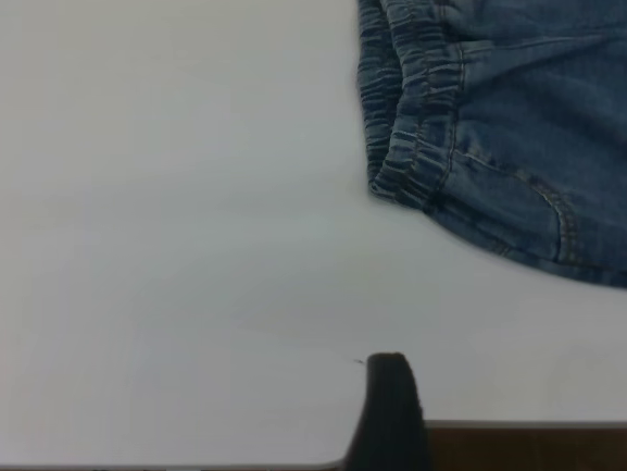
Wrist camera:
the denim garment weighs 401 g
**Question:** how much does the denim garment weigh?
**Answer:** 401 g

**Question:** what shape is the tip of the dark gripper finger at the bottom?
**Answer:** blunt, with rounded corners

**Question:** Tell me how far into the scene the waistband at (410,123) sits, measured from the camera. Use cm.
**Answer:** roughly 45.0cm

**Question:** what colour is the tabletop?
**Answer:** white or pale grey

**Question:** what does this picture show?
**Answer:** a blue denim garment with a gathered elastic waistband lies on a pale table, with a dark gripper finger poking in at the bottom.

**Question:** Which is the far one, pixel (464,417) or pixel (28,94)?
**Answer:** pixel (28,94)

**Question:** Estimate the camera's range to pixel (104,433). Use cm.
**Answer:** roughly 37.7cm

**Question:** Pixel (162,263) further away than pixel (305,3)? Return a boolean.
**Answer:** false

